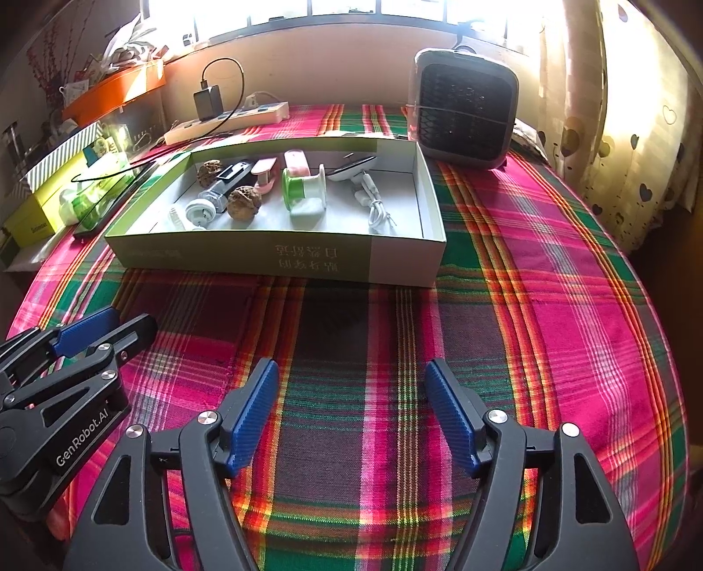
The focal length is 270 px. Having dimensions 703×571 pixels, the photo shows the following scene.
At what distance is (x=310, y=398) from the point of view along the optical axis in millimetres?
116

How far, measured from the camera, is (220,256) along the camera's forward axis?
0.146 meters

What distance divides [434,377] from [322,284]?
0.083 meters

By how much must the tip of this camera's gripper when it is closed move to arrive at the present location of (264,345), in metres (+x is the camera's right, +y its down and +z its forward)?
(-0.045, -0.010, 0.003)

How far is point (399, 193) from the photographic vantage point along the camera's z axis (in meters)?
0.213

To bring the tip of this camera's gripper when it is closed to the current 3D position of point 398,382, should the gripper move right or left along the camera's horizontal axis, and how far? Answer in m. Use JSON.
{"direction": "right", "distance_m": 0.022}

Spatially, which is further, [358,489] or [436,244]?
[436,244]

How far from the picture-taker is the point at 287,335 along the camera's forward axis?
0.447 ft

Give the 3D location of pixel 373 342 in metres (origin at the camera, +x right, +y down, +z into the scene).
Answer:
(0.012, 0.024, 0.133)

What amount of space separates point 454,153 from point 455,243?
0.140 meters

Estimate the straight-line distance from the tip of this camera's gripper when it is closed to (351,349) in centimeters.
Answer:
0.9

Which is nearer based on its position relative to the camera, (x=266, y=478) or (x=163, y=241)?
(x=266, y=478)

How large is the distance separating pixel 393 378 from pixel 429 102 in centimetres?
25.8

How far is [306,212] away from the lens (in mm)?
198

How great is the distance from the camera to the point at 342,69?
41.7cm

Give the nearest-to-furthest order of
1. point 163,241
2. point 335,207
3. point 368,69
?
point 163,241 → point 335,207 → point 368,69

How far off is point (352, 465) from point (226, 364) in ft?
0.257

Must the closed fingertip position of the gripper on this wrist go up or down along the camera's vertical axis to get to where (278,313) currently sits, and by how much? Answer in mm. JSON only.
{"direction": "up", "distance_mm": 26}

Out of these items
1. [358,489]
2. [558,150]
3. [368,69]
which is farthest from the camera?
[368,69]

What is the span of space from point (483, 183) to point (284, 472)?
0.293m

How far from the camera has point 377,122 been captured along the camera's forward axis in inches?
14.44

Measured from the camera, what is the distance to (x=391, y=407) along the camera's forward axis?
113mm

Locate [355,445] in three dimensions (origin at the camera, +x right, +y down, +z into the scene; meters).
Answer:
(0.002, 0.064, 0.102)

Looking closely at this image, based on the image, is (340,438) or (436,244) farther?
(436,244)

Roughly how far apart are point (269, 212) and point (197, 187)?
11.7 cm

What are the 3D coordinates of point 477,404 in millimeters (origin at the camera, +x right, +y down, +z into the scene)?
(43, 37, 79)

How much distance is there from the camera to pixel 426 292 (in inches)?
5.94
